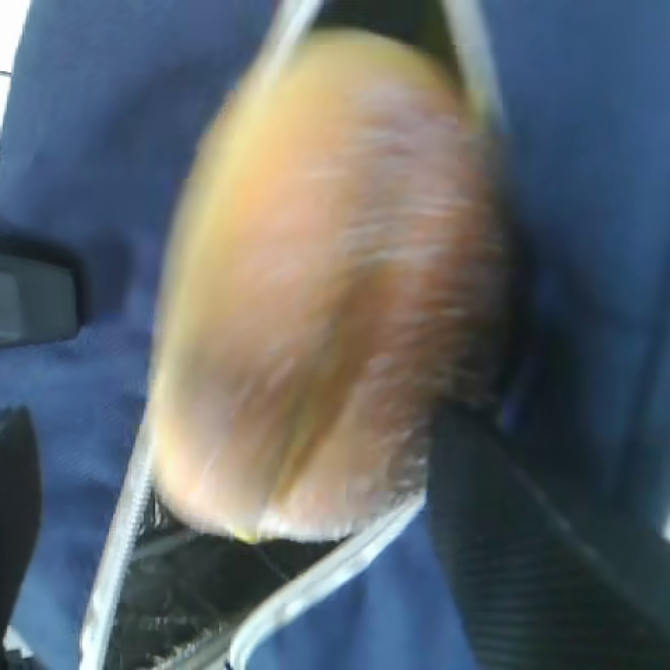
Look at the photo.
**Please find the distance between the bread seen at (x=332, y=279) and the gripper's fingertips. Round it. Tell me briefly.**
Close to 4 centimeters.

